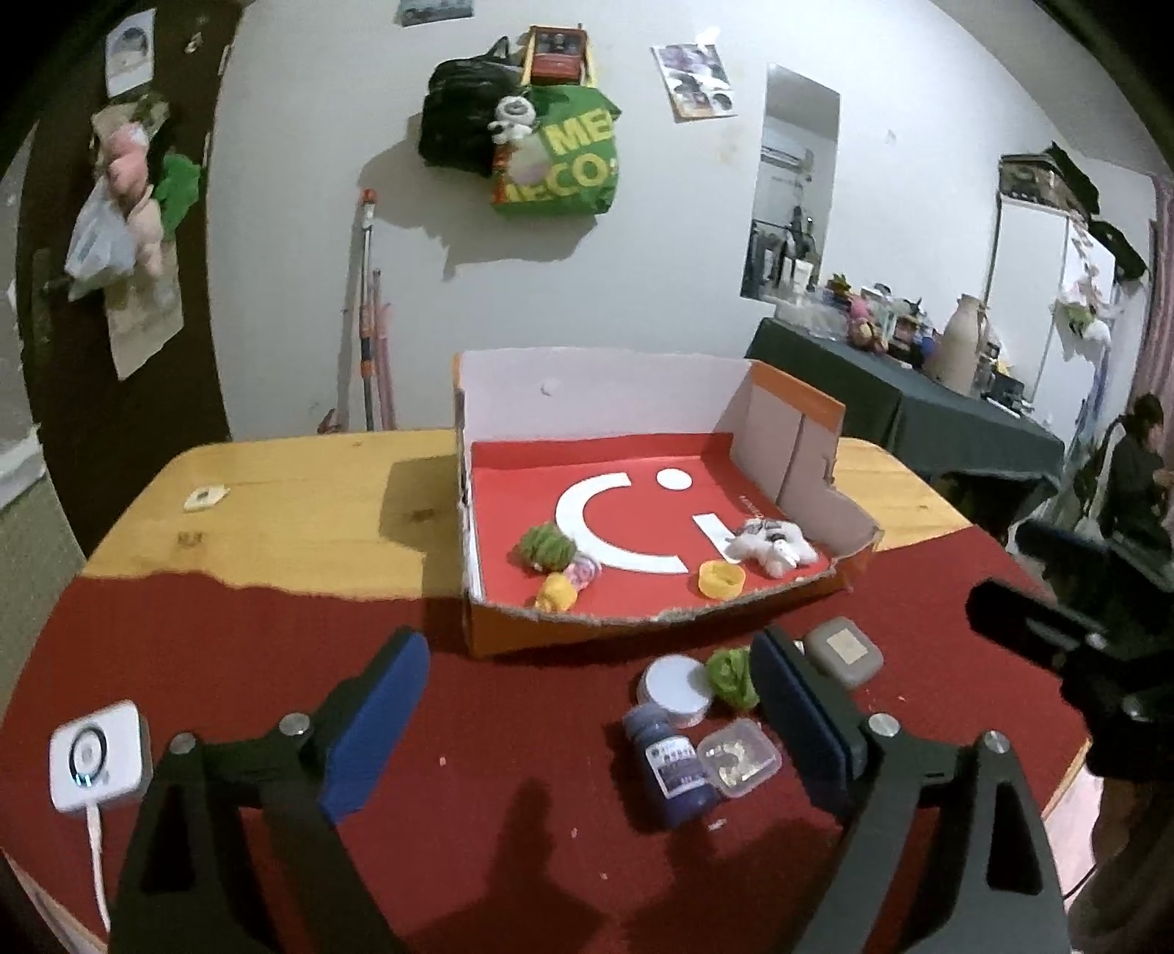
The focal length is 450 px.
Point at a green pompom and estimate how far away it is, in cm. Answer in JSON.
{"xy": [544, 544], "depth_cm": 27.4}
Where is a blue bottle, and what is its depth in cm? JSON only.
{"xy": [679, 787], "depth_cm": 15.2}
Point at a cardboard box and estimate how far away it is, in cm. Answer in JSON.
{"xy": [577, 435], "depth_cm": 39.4}
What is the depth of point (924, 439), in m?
0.821
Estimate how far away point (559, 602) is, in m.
0.237
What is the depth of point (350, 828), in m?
0.139
